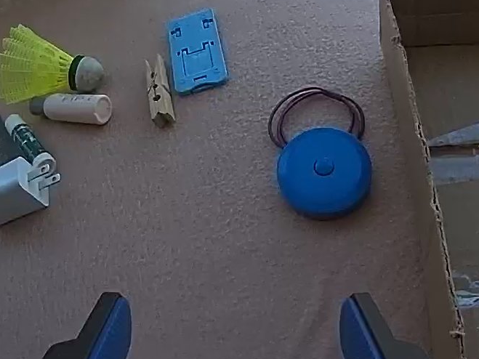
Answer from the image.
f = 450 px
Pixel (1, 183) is 3cm above the table.
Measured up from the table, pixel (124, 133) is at 0cm.
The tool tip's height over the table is 9cm.
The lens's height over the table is 21cm.
